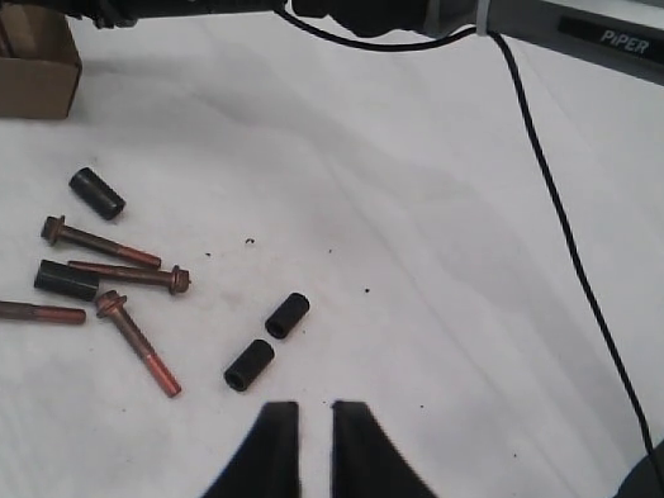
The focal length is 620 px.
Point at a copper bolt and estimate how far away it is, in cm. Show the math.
Pixel: (110, 303)
Edge pixels: (104, 293), (166, 395)
Size in pixels = √((166 - 104)² + (395 - 293)²) = 119 px
True size ≈ 7.2 cm
Distance from the camera = focal length × true size / size in pixels = 620 × 7.2 / 119 = 37.5 cm
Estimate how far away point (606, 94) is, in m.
0.817
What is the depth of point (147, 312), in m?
0.402
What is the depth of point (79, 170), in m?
0.434
